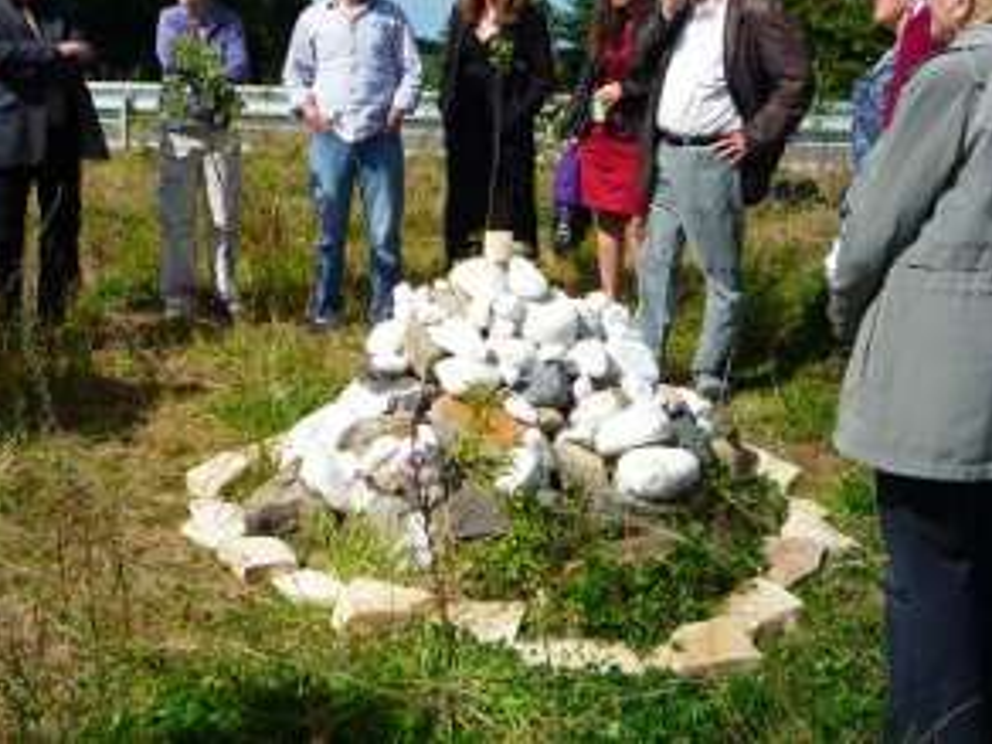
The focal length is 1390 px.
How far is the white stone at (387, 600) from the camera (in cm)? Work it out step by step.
Edge pixels: (330, 613), (433, 594)
Real size ~ 29.1 cm
Size in pixels = sqrt((433 - 330)**2 + (613 - 594)**2) = 105 px
Distance = focal length * real size / size in pixels = 1390 * 29.1 / 105 = 385.2 cm
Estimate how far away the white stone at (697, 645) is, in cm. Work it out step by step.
Edge pixels: (646, 661), (754, 634)
Real size ~ 29.4 cm
Size in pixels = sqrt((754 - 646)**2 + (661 - 634)**2) = 111 px
Distance = focal length * real size / size in pixels = 1390 * 29.4 / 111 = 368.2 cm
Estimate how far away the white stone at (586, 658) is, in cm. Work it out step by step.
Edge pixels: (512, 649), (641, 659)
Real size ~ 33.9 cm
Size in pixels = sqrt((641 - 512)**2 + (659 - 649)**2) = 129 px
Distance = focal length * real size / size in pixels = 1390 * 33.9 / 129 = 365.3 cm
